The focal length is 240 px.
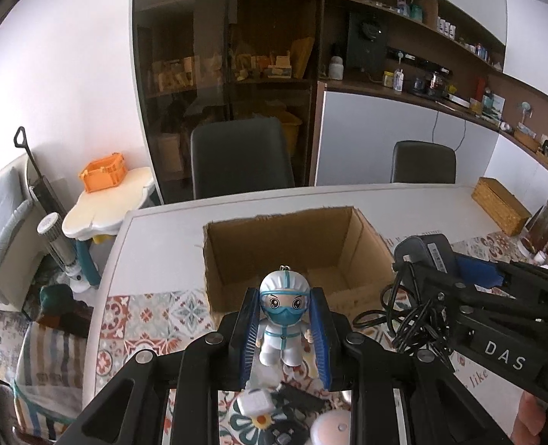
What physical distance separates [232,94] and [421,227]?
3.215 ft

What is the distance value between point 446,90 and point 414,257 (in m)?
1.753

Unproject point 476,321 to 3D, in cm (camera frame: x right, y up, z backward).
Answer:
(7.9, -3.8, -6.0)

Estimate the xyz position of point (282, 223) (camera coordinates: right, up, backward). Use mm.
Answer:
(12, -2, -347)

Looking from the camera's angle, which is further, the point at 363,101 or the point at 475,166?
the point at 475,166

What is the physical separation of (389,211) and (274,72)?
0.860 m

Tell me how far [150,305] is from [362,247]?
0.395 meters

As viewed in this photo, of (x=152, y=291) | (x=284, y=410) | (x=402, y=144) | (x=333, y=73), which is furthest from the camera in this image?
(x=333, y=73)

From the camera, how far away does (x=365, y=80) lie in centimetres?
117.1

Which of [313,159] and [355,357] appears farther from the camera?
[313,159]

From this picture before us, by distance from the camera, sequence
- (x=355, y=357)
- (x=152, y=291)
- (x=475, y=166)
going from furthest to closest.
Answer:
(x=475, y=166) → (x=152, y=291) → (x=355, y=357)

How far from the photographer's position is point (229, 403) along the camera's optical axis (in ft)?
0.854

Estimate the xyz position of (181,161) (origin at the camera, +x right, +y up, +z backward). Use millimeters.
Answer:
(-505, 337, -1193)

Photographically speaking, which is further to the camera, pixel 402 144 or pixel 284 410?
pixel 402 144

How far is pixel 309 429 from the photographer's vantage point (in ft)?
0.747

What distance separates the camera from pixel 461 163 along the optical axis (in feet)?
3.884

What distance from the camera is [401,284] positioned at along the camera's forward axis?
13.3cm

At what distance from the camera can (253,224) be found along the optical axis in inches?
13.24

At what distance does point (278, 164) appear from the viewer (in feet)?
3.064

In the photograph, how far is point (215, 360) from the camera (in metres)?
0.068

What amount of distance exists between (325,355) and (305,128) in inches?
48.70

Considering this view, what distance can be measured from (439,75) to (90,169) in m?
2.343

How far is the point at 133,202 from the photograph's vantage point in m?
1.066
